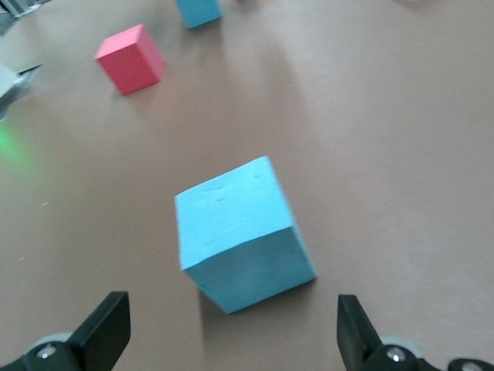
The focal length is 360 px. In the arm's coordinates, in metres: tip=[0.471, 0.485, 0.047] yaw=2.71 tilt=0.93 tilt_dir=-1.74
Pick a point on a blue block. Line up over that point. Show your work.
Blue block: pixel (244, 256)
Going straight down, the gripper lands at: (274, 341)
Gap right in the image ≈ 0.000 m
Gap up in the image ≈ 0.029 m
Image right, in the arm's axes = (cos(yaw), sin(yaw)) = (cos(2.71), sin(2.71)) = (-0.908, 0.418)
Image up, in the arm's axes = (-sin(yaw), cos(yaw)) = (-0.418, -0.908)
Move = gap right × image right + gap up × image up = 0.000 × (-0.908, 0.418) + 0.029 × (-0.418, -0.908) = (-0.012, -0.026) m
Goal = tip + move = (0.471, 0.485) + (-0.012, -0.026) = (0.459, 0.459) m
Length of the move = √((-0.012)² + (-0.026)²) = 0.029 m
Lined up before moving (within 0.02 m)? 0.029 ≥ 0.02, so no
